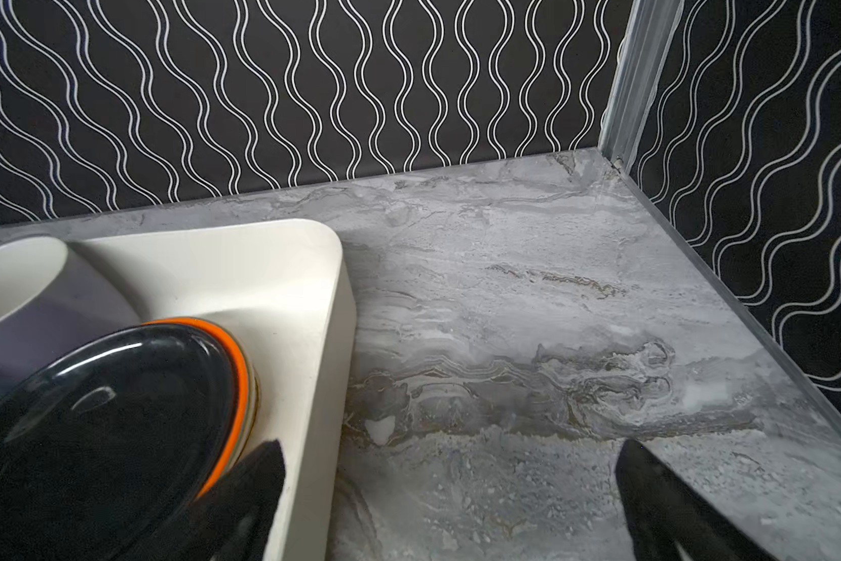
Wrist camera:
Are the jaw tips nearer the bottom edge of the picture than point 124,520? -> No.
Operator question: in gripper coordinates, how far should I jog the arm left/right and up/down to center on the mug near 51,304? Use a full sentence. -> To center the mug near 51,304 on the tool axis, the gripper moves 26.1 centimeters to the left and 3.6 centimeters down.
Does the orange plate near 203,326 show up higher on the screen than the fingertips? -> Yes.
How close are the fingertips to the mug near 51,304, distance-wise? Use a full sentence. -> The mug near 51,304 sits 29.4 centimeters from the gripper's fingertips.
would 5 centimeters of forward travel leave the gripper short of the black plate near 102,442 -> yes
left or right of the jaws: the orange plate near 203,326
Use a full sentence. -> Relative to the end effector, the orange plate near 203,326 falls on the left.
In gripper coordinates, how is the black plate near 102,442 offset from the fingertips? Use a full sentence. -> The fingertips will meet the black plate near 102,442 after a gripper-frame move of 20.9 centimeters to the left, 9.6 centimeters down and 8.0 centimeters forward.
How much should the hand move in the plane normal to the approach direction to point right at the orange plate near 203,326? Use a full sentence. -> To line the gripper up with the orange plate near 203,326 in its own frame, it should move 17.4 centimeters to the left and 6.0 centimeters down.
